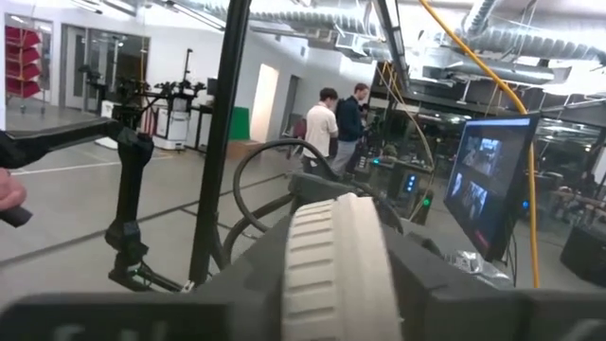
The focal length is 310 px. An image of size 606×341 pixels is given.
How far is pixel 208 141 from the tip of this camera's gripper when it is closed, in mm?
595

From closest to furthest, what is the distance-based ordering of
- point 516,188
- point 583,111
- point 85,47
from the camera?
point 516,188 → point 583,111 → point 85,47

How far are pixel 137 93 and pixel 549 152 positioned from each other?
7.21m

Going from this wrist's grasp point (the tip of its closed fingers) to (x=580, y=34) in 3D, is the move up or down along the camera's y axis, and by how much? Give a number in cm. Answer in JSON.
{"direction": "up", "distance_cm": 175.3}

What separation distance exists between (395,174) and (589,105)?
351.3cm

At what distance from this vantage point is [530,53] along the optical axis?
13.621 feet

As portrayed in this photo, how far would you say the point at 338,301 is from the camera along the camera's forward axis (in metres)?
0.07

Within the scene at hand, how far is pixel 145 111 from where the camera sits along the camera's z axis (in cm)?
566.4

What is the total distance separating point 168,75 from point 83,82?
58.25 inches

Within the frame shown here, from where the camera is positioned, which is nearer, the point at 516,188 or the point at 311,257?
the point at 311,257

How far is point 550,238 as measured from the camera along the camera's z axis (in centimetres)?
486.8

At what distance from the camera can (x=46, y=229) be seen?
2.48 meters

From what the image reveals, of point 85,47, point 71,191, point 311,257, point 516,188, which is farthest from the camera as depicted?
point 85,47

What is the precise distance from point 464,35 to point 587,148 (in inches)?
108.70

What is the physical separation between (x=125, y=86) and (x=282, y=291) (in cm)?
649.2

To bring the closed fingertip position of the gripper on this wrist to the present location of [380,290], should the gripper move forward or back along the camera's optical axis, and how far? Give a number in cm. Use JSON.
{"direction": "back", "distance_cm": 4.2}

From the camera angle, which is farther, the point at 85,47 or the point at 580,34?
the point at 85,47

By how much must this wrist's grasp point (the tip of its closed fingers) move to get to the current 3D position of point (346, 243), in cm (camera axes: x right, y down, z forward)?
(0.1, -0.1, -3.4)

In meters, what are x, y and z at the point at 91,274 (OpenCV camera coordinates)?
(-1.439, 0.701, 2.087)

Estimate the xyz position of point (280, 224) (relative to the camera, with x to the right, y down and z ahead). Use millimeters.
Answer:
(-6, 16, 96)

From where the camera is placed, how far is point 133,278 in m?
0.84

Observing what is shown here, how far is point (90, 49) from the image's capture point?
215.77 inches

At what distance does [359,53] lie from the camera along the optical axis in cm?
596.6

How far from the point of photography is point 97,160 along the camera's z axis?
4346 mm

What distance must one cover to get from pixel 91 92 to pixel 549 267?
7.77m

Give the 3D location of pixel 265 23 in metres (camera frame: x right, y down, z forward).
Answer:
(-0.646, -2.785, 5.690)

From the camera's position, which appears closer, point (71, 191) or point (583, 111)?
point (71, 191)
